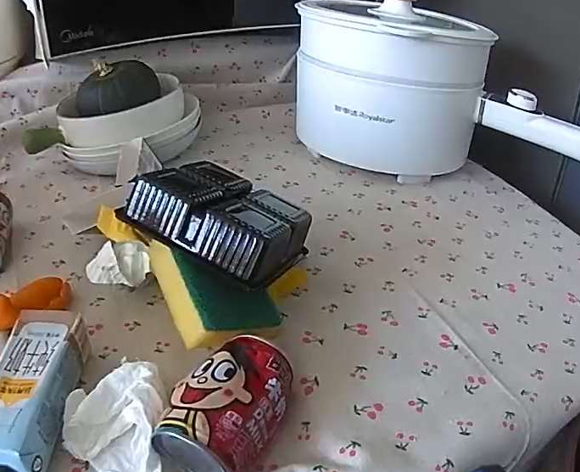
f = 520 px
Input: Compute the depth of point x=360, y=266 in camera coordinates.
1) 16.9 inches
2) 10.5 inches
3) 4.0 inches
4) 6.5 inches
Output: 1) 16.9 inches
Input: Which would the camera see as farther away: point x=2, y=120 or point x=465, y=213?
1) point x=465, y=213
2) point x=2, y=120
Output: 2) point x=2, y=120
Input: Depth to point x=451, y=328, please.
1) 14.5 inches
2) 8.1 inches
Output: 1) 14.5 inches
